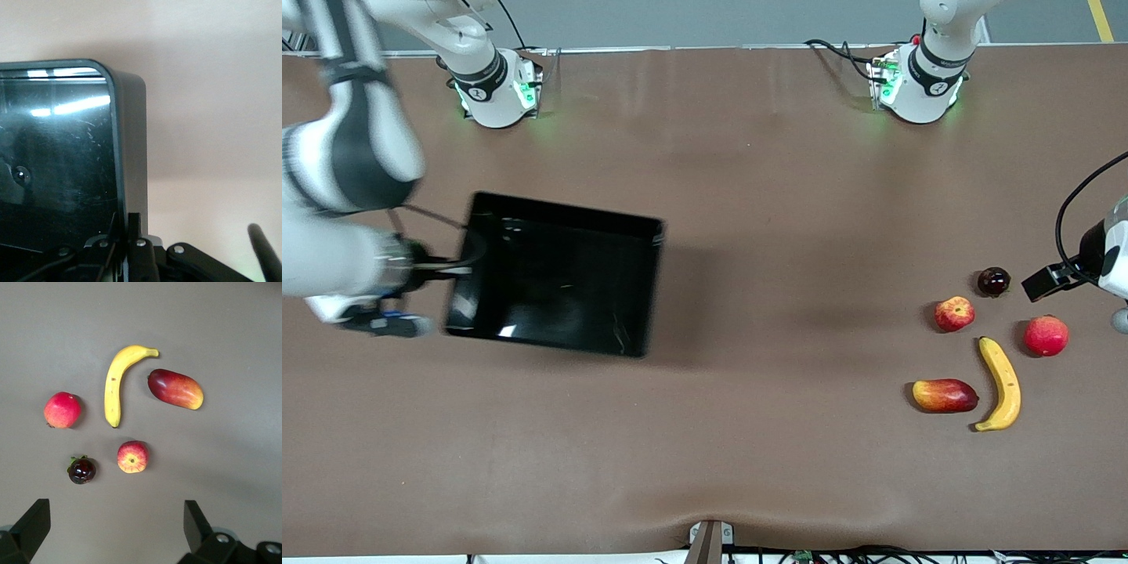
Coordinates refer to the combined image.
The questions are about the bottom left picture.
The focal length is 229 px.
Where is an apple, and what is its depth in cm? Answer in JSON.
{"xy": [132, 456], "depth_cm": 47.0}
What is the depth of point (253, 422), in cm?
49.3
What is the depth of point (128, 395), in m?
0.518
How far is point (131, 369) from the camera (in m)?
0.509
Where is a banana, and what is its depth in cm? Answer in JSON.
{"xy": [117, 382], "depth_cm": 48.1}
